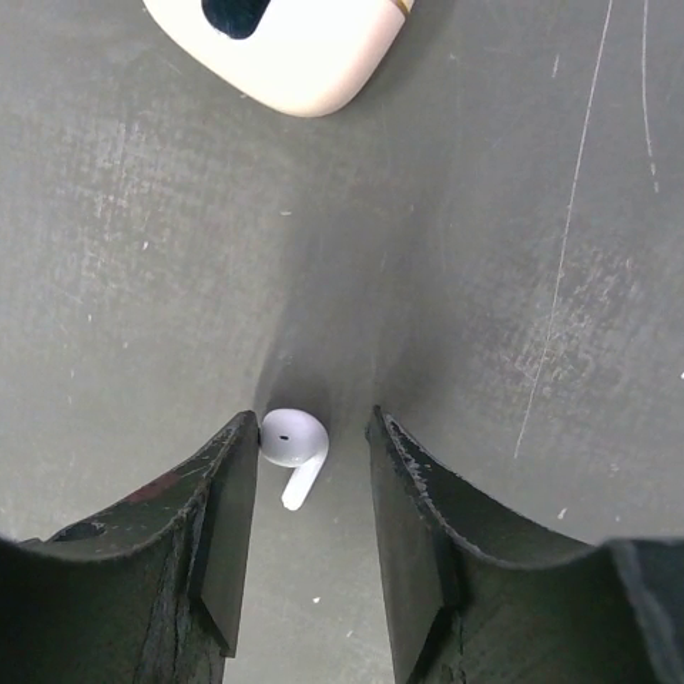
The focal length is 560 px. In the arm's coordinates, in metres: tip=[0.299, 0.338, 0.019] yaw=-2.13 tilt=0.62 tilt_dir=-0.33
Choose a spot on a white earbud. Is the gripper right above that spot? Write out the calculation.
White earbud: pixel (292, 435)
Going straight down, the gripper lands at: (315, 421)
Gap right in the picture ≈ -0.005 m
Gap up in the picture ≈ -0.003 m
Picture right, in the arm's axes = (cos(yaw), sin(yaw)) = (cos(-2.13), sin(-2.13)) = (-0.531, -0.848)
Picture up, in the arm's axes = (-sin(yaw), cos(yaw)) = (0.848, -0.531)
Move = gap right × picture right + gap up × picture up = -0.005 × (-0.531, -0.848) + (-0.003) × (0.848, -0.531) = (0.000, 0.006) m
Goal = tip + move = (0.299, 0.338) + (0.000, 0.006) = (0.299, 0.344) m
Length of the move = √(0.000² + 0.006²) = 0.006 m
Lined up (within 0.02 m)? 0.006 < 0.02, so yes
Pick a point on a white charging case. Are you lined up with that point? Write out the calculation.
White charging case: pixel (311, 53)
Going straight down, the gripper lands at: (315, 421)
Gap right in the picture ≈ 0.004 m
Gap up in the picture ≈ 0.085 m
Picture right, in the arm's axes = (cos(yaw), sin(yaw)) = (cos(-2.13), sin(-2.13)) = (-0.531, -0.848)
Picture up, in the arm's axes = (-sin(yaw), cos(yaw)) = (0.848, -0.531)
Move = gap right × picture right + gap up × picture up = 0.004 × (-0.531, -0.848) + 0.085 × (0.848, -0.531) = (0.070, -0.049) m
Goal = tip + move = (0.299, 0.338) + (0.070, -0.049) = (0.369, 0.289) m
Length of the move = √(0.070² + (-0.049)²) = 0.085 m
Lined up (within 0.02 m)? 0.085 ≥ 0.02, so no
